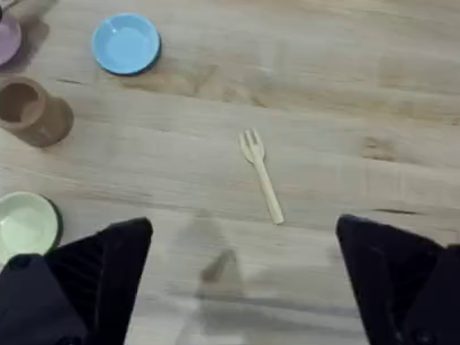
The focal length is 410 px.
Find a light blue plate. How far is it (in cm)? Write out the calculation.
Pixel: (125, 39)
Edge pixels: (92, 44), (159, 44)
Apparent span = 159 - 92 = 67 px
True span: about 7.7 cm
Distance = focal length * true span / apparent span = 410 * 7.7 / 67 = 47.1 cm
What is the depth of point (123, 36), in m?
0.49
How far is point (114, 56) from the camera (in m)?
0.49
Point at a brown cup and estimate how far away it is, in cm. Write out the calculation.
Pixel: (29, 112)
Edge pixels: (17, 135), (44, 89)
Apparent span = sqrt((44 - 17)^2 + (135 - 89)^2) = 53 px
True span: about 5.5 cm
Distance = focal length * true span / apparent span = 410 * 5.5 / 53 = 42.5 cm
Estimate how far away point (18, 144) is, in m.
0.47
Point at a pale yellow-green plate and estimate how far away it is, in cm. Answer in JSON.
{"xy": [19, 226], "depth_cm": 44.4}
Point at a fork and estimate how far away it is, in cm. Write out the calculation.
Pixel: (250, 139)
Edge pixels: (246, 131), (282, 222)
Apparent span = sqrt((282 - 246)^2 + (222 - 131)^2) = 98 px
True span: about 11.2 cm
Distance = focal length * true span / apparent span = 410 * 11.2 / 98 = 46.9 cm
